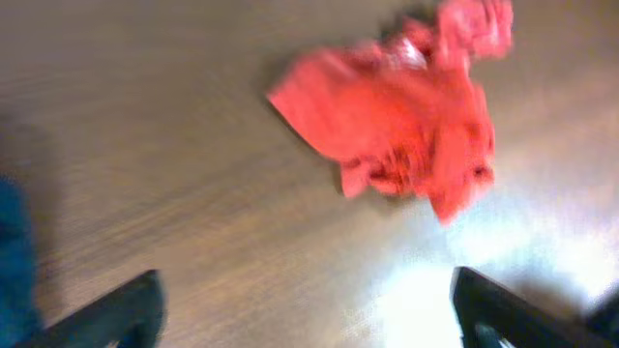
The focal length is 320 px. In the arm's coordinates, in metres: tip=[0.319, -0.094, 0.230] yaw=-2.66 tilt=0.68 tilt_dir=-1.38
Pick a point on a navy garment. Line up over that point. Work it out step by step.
Navy garment: at (20, 320)
Going straight down, the gripper lands at: (254, 249)
Gap right in the picture ≈ -0.182 m
Gap up in the picture ≈ -0.054 m
Picture right, in the arm's axes = (cos(yaw), sin(yaw)) = (cos(-2.66), sin(-2.66)) = (-0.886, -0.463)
Picture up, in the arm's axes = (-sin(yaw), cos(yaw)) = (0.463, -0.886)
Move = gap right · picture right + gap up · picture up = -0.182 · (-0.886, -0.463) + (-0.054) · (0.463, -0.886) = (0.136, 0.132) m
Goal = tip + move = (0.319, -0.094) + (0.136, 0.132) = (0.455, 0.038) m
Length of the move = √(0.136² + 0.132²) = 0.190 m
Lined up before the move (within 0.02 m)? 0.190 ≥ 0.02, so no
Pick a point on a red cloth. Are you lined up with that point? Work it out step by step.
Red cloth: at (385, 109)
Going straight down, the gripper lands at: (254, 249)
Gap right in the picture ≈ 0.129 m
Gap up in the picture ≈ 0.149 m
Picture right, in the arm's axes = (cos(yaw), sin(yaw)) = (cos(-2.66), sin(-2.66)) = (-0.886, -0.463)
Picture up, in the arm's axes = (-sin(yaw), cos(yaw)) = (0.463, -0.886)
Move = gap right · picture right + gap up · picture up = 0.129 · (-0.886, -0.463) + 0.149 · (0.463, -0.886) = (-0.045, -0.192) m
Goal = tip + move = (0.319, -0.094) + (-0.045, -0.192) = (0.274, -0.286) m
Length of the move = √((-0.045)² + (-0.192)²) = 0.197 m
Lined up (within 0.02 m)? 0.197 ≥ 0.02, so no
